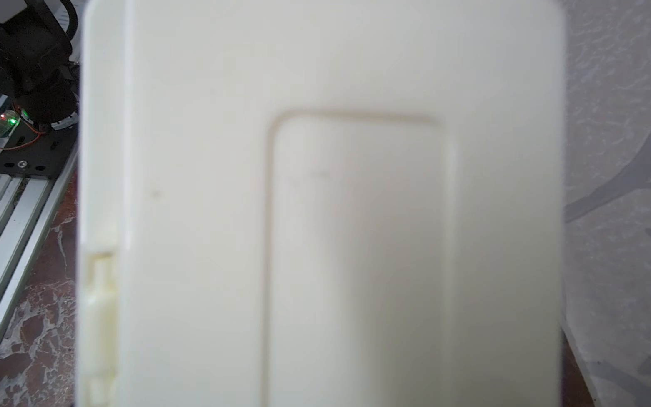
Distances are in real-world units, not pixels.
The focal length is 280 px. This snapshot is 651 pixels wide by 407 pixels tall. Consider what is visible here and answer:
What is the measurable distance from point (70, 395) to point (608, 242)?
2.281ft

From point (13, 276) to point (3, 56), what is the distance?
0.221 m

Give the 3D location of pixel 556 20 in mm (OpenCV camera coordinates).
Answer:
(40, -30, 53)

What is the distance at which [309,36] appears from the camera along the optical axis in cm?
4.1

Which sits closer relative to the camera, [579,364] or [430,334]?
[430,334]

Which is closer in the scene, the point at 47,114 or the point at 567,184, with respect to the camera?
the point at 47,114

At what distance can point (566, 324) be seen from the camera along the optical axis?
19.24 inches

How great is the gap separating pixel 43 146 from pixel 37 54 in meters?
0.116

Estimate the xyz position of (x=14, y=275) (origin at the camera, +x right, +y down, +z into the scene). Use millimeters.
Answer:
(-344, 75, 275)

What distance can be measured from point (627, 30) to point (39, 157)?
82.8cm

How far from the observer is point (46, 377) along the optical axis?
0.254 m

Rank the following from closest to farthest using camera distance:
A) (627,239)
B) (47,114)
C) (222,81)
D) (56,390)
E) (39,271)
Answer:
(222,81), (56,390), (39,271), (47,114), (627,239)

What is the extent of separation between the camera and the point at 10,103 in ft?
1.080

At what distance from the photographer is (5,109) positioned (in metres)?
0.327

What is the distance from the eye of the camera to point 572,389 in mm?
426

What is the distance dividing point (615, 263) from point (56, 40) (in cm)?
77.8

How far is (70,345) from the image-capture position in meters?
0.269

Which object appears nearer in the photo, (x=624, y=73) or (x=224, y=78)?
(x=224, y=78)

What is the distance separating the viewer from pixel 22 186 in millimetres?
313

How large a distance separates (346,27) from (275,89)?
1.4 centimetres

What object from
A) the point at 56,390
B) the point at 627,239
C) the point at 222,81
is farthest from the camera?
the point at 627,239

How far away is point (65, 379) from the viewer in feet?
0.847

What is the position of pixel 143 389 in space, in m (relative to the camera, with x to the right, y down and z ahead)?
(-0.029, 0.027, 0.042)
